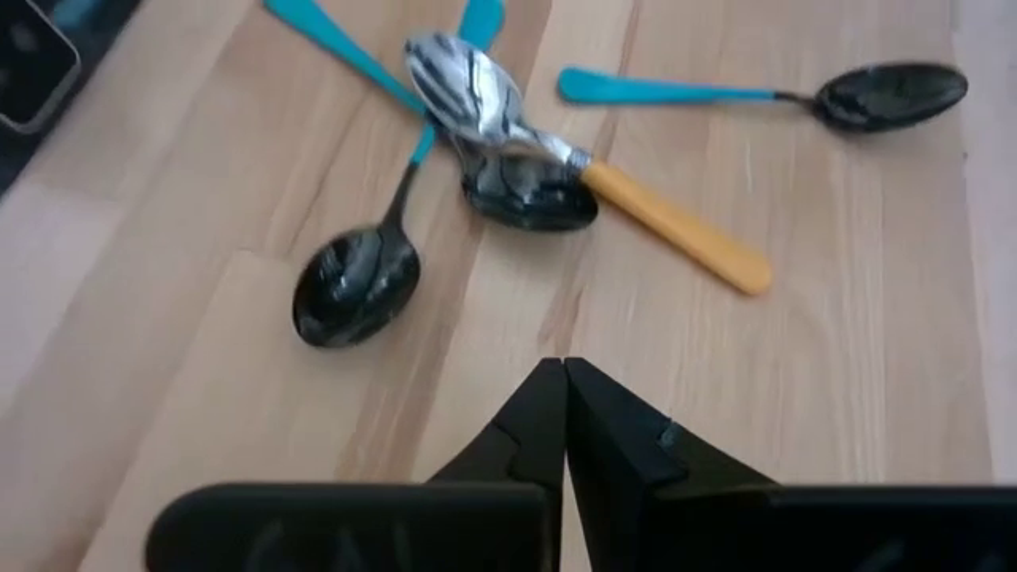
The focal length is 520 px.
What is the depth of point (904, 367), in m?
0.226
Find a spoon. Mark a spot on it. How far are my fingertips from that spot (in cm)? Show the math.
Where the fingertips would meet: pixel (560, 376), depth ≈ 10.9 cm
Spoon: pixel (881, 97), depth ≈ 25.3 cm
Forward = object depth - fingertip depth = 25.3 - 10.9 = 14.4 cm
Right of the fingertips ≈ 17.3 cm
Down from the fingertips ≈ -11.3 cm
Straight-line distance = sqrt(forward^2 + right^2 + down^2) = sqrt(14.4^2 + 17.3^2 + (-11.3)^2) = 25.2 cm
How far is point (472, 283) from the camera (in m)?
0.213
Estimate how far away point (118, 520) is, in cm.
16.9
